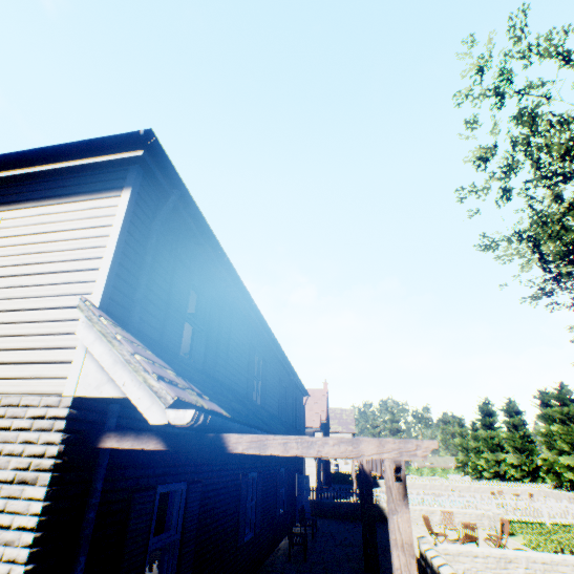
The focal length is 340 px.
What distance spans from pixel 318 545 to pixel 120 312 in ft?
43.8

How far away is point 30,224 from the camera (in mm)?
4637

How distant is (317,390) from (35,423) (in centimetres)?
4341

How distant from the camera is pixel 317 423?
30.2m

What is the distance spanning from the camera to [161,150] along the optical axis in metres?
4.65

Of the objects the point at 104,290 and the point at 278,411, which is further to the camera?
the point at 278,411

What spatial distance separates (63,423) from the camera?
3.22 metres

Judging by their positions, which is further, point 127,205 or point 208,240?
point 208,240

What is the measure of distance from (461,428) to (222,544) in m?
77.6

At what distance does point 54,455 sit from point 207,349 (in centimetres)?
378

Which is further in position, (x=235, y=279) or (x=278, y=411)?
(x=278, y=411)

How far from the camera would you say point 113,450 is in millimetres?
3802

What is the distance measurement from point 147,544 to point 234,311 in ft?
17.6

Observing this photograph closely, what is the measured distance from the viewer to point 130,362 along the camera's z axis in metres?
3.20

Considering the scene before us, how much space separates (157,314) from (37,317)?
157 centimetres

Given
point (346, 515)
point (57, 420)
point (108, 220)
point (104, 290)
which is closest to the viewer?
point (57, 420)

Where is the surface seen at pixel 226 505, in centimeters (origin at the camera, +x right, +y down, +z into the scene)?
(-139, 493, 739)

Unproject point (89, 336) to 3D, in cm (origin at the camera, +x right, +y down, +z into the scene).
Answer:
(-214, 54, 351)

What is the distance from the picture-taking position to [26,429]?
3245 millimetres

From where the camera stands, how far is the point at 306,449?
9.99ft

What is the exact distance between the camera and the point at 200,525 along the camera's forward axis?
606cm

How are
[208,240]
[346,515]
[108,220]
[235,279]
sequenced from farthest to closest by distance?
[346,515]
[235,279]
[208,240]
[108,220]

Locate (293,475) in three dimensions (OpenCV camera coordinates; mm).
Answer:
(262, 9537, 16711)
